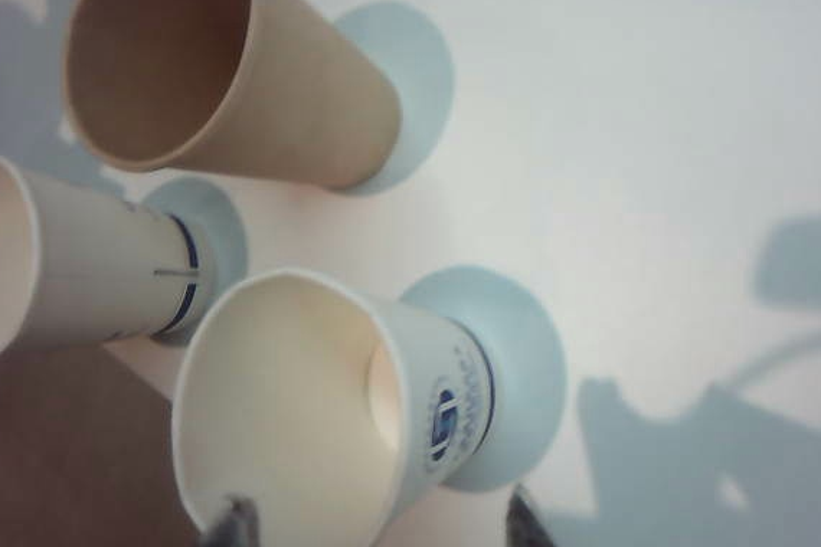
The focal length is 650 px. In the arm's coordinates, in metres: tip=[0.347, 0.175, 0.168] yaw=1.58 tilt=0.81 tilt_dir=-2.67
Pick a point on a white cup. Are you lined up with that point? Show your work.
White cup: at (330, 399)
Spot straight below the gripper: (592, 421)
Gap right in the picture ≈ -0.085 m
Gap up in the picture ≈ 0.004 m
Picture right, in the arm's axes = (cos(yaw), sin(yaw)) = (cos(1.58), sin(1.58)) = (-0.009, 1.000)
Picture up, in the arm's axes = (-sin(yaw), cos(yaw)) = (-1.000, -0.009)
Move = gap right * picture right + gap up * picture up = -0.085 * (-0.009, 1.000) + 0.004 * (-1.000, -0.009) = (-0.003, -0.085) m
New position = tip + move = (0.347, 0.175) + (-0.003, -0.085) = (0.344, 0.090) m
Length of the move = sqrt((-0.003)^2 + (-0.085)^2) = 0.085 m
Lined up (within 0.02 m)? 0.085 >= 0.02, so no
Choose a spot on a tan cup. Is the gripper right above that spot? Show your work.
Tan cup: at (205, 68)
Spot straight below the gripper: (592, 421)
Gap right in the picture ≈ -0.118 m
Gap up in the picture ≈ 0.115 m
Picture right, in the arm's axes = (cos(yaw), sin(yaw)) = (cos(1.58), sin(1.58)) = (-0.009, 1.000)
Picture up, in the arm's axes = (-sin(yaw), cos(yaw)) = (-1.000, -0.009)
Move = gap right * picture right + gap up * picture up = -0.118 * (-0.009, 1.000) + 0.115 * (-1.000, -0.009) = (-0.114, -0.119) m
New position = tip + move = (0.347, 0.175) + (-0.114, -0.119) = (0.233, 0.056) m
Length of the move = sqrt((-0.114)^2 + (-0.119)^2) = 0.165 m
Lined up (within 0.02 m)? 0.165 >= 0.02, so no
